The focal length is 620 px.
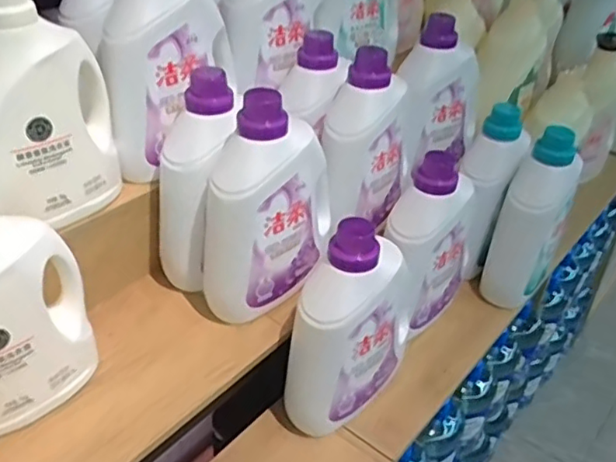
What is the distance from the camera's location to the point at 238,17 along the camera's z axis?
1048 millimetres

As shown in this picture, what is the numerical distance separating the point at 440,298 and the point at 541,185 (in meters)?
0.258

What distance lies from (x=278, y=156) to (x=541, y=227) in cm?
57.4

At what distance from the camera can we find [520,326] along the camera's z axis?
1.299 metres

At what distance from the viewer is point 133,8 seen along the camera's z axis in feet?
2.796

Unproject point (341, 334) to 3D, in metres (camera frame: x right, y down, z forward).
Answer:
(0.043, 0.134, 0.801)

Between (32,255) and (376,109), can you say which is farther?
(376,109)

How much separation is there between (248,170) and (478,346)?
0.568m

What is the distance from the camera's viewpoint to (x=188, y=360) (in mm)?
844

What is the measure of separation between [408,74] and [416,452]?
2.209 ft

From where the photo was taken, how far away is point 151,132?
925 mm

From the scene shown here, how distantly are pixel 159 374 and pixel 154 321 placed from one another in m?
0.113

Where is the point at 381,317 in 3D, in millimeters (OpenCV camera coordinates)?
(101, 119, 848)

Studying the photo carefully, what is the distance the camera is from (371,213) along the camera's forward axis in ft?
3.417

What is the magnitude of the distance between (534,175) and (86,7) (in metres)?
0.755

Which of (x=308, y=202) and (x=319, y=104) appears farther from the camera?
(x=319, y=104)

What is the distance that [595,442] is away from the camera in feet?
5.686

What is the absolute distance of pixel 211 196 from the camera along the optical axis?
2.721 ft

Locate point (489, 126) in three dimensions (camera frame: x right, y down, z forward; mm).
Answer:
(328, -189, 1119)

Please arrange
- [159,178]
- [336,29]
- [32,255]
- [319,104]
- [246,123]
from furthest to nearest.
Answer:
[336,29], [319,104], [159,178], [246,123], [32,255]

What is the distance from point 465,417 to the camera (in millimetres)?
1144

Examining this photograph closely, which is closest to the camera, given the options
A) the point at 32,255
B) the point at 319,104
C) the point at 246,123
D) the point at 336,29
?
the point at 32,255

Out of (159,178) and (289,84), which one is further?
(289,84)
